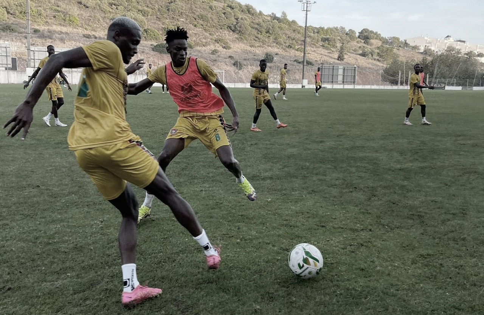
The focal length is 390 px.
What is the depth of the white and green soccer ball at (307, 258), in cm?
329.3
